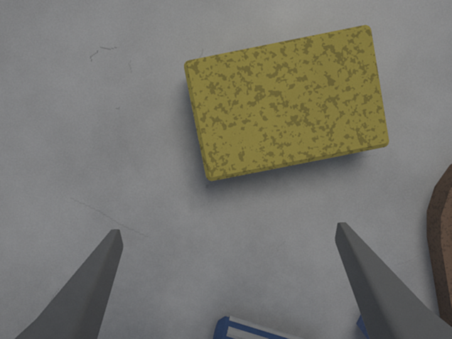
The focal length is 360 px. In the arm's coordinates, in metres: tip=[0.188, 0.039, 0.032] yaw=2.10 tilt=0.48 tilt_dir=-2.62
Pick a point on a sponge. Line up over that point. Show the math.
Sponge: pixel (287, 103)
Where the gripper would land: (226, 199)
Offset right in the picture ≈ 0.029 m
Offset up in the picture ≈ 0.050 m
Picture right, in the arm's axes = (cos(yaw), sin(yaw)) = (cos(2.10), sin(2.10)) = (-0.505, 0.863)
Picture up, in the arm's axes = (-sin(yaw), cos(yaw)) = (-0.863, -0.505)
Move = offset right · picture right + offset up · picture up = 0.029 · (-0.505, 0.863) + 0.050 · (-0.863, -0.505) = (-0.058, 0.000) m
Target = tip + move = (0.188, 0.039) + (-0.058, 0.000) = (0.130, 0.039) m
Distance to move = √((-0.058)² + 0.000²) = 0.058 m
Lined up already (within 0.02 m)? 0.058 ≥ 0.02, so no
